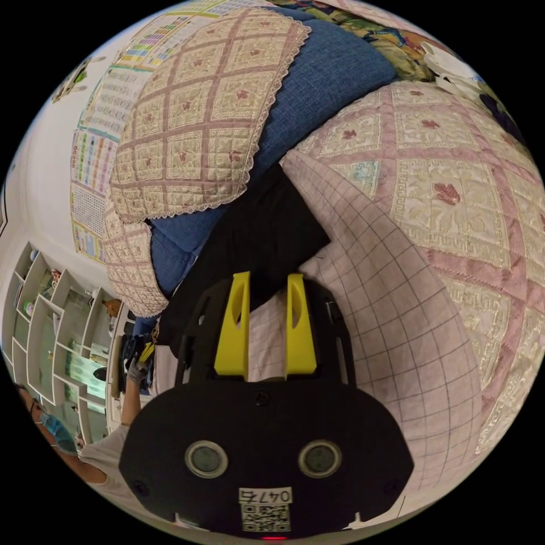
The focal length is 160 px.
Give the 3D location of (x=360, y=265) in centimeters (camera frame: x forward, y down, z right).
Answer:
(19.6, -1.7, 11.4)

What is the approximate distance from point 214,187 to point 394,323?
70.0cm

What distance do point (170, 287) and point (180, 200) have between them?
0.80 metres

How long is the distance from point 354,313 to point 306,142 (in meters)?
0.61

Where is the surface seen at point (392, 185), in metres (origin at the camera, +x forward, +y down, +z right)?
(0.212, -0.164, 0.208)

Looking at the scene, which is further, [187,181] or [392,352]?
[187,181]

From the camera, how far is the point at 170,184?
1.842 feet

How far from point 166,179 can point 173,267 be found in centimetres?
63.1

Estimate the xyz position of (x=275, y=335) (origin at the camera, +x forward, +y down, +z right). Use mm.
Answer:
(279, 104, 0)

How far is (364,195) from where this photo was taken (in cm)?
20.5

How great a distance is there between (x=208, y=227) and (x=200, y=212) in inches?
4.30

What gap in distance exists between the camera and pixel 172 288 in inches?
45.48

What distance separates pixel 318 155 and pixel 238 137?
28.4 centimetres

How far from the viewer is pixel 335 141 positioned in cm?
35.0

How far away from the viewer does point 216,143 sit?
436mm

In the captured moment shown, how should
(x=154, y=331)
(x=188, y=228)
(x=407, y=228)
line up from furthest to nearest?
(x=154, y=331) → (x=188, y=228) → (x=407, y=228)

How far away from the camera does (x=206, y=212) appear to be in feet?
2.17

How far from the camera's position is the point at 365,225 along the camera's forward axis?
19.7 cm

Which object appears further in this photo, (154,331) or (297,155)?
(154,331)

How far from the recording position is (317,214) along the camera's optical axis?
0.975 ft

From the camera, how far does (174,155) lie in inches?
18.77

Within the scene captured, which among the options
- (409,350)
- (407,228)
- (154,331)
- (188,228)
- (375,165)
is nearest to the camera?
(409,350)

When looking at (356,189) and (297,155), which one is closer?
(356,189)
